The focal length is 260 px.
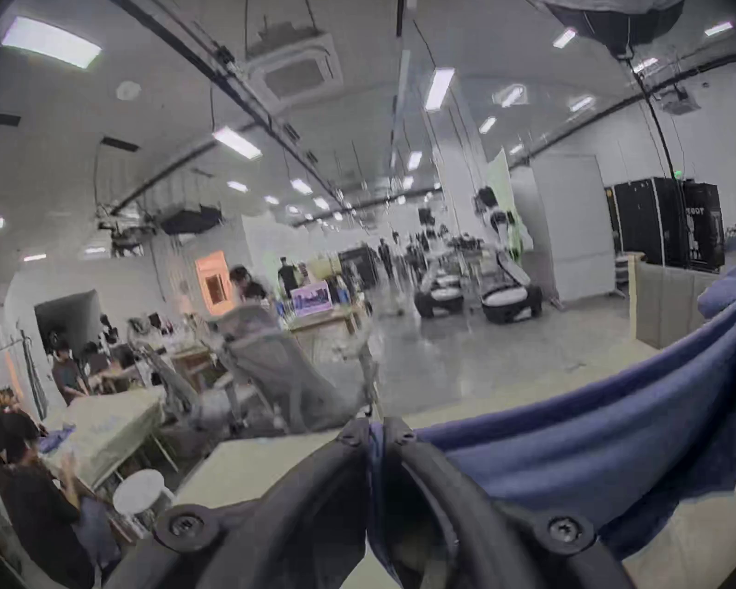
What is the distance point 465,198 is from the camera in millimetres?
5342

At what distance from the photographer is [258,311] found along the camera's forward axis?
2.639ft

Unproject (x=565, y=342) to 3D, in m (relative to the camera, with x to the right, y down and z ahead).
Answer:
(1.781, 0.407, 1.905)

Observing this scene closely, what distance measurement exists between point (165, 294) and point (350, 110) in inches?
271.03

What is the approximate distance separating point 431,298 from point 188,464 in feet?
11.18

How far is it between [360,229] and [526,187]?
5236 mm

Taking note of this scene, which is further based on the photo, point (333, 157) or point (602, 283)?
point (333, 157)

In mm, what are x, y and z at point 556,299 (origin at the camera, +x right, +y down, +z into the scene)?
(2304, 31, 2696)

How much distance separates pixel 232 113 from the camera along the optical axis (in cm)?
405.1

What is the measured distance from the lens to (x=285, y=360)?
0.86 meters

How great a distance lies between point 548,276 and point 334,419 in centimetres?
307.1

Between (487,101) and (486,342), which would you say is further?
(487,101)

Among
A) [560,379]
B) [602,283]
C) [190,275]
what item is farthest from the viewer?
[190,275]

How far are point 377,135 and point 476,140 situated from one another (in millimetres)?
3060

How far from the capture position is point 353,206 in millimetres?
7501

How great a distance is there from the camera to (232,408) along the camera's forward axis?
130.1cm

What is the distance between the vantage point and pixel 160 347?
74.76 inches

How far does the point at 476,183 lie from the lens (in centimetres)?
521.7

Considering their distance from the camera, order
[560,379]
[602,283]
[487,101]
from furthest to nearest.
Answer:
[487,101] → [602,283] → [560,379]

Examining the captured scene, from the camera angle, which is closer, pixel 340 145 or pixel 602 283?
pixel 602 283

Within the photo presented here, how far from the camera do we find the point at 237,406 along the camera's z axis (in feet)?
4.33

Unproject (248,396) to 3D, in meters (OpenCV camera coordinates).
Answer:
(-0.735, 0.612, 1.425)

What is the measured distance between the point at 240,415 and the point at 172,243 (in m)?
7.29
